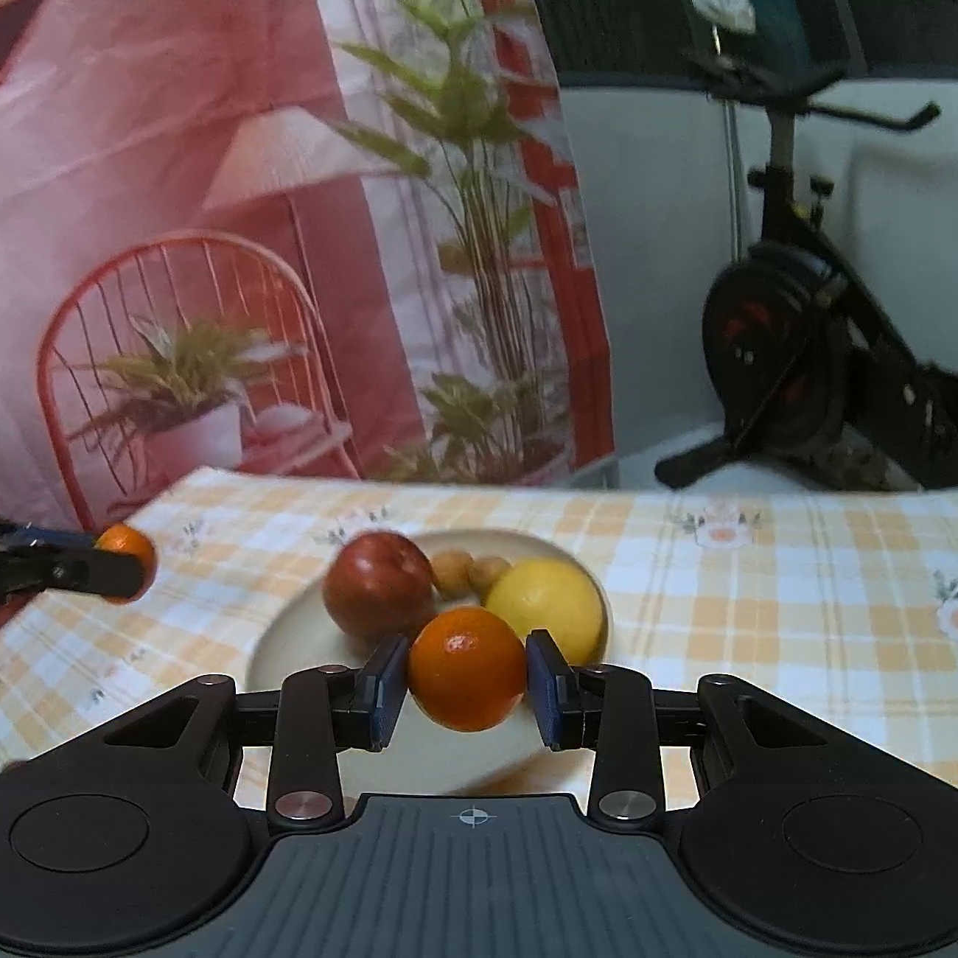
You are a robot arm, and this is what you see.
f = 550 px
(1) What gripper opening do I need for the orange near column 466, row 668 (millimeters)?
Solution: 31 millimeters
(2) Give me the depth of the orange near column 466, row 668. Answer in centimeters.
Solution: 13.0 centimeters
